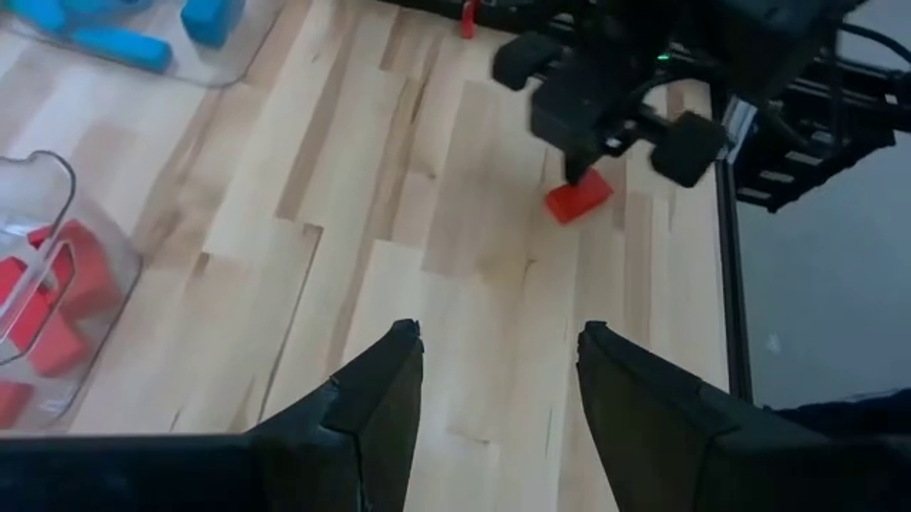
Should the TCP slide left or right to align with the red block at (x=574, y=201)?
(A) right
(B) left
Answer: (A) right
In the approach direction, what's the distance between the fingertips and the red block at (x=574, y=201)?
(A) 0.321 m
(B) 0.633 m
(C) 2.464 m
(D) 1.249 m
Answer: (A) 0.321 m
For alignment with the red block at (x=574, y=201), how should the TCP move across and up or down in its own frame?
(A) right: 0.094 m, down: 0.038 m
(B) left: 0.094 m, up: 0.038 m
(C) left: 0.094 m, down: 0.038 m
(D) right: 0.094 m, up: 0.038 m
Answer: (A) right: 0.094 m, down: 0.038 m
